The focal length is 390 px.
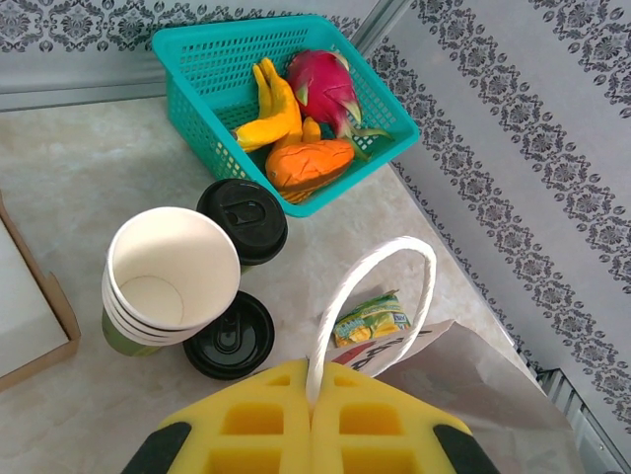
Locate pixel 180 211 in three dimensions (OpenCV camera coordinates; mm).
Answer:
(-92, -20, 277)

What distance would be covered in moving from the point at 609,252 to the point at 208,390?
24.86 inches

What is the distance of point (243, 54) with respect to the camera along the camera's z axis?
54.4 cm

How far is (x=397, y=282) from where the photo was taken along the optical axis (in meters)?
0.600

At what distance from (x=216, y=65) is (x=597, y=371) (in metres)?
0.804

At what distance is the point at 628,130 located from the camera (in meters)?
0.545

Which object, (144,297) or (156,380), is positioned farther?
(156,380)

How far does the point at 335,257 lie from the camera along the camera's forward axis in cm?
55.6

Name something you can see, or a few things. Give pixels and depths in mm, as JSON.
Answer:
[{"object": "basket", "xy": [206, 83], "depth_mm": 527}]

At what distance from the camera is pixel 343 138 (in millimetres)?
608

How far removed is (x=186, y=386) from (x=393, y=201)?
0.461 metres

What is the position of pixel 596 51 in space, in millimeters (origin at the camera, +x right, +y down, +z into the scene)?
(406, -265, 541)

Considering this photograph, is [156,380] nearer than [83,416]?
No

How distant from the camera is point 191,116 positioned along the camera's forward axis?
0.444 meters

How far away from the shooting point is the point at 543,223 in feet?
2.165

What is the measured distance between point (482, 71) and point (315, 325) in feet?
1.666

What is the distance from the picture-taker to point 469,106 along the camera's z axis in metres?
0.679

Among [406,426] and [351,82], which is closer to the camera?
[406,426]
